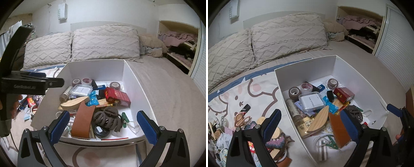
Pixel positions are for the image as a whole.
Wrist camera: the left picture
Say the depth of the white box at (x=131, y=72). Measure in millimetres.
252 mm

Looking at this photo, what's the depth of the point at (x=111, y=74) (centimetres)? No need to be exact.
38 cm

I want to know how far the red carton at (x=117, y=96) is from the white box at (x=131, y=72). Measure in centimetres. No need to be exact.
10 cm

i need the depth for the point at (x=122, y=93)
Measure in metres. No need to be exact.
0.29 m

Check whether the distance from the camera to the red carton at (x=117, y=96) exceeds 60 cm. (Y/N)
N

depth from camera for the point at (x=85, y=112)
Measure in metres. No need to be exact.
0.21 m

